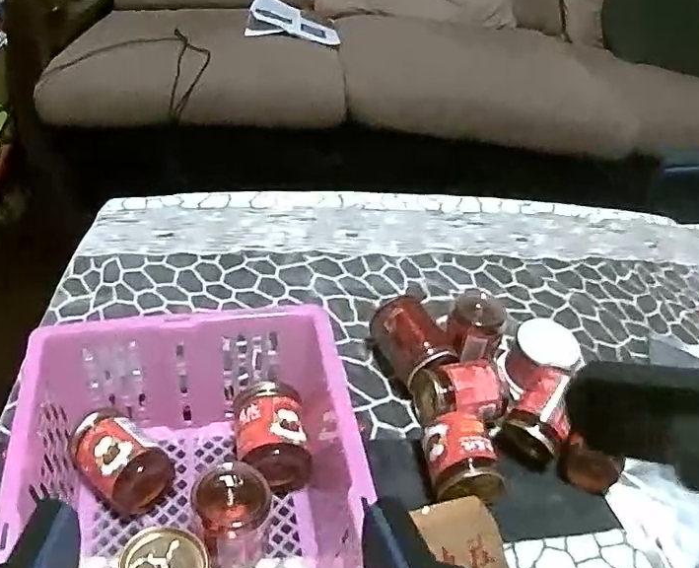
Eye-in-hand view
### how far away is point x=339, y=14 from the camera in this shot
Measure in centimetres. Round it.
Roughly 140 cm.

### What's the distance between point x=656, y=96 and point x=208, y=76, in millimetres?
Roughly 969 mm.

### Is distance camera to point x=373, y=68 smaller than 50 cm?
No.

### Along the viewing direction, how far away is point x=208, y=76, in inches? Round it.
Roughly 41 in.

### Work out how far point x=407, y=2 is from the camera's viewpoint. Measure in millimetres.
Roughly 1384 mm.

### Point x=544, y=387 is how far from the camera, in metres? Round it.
Roughly 0.42 m.

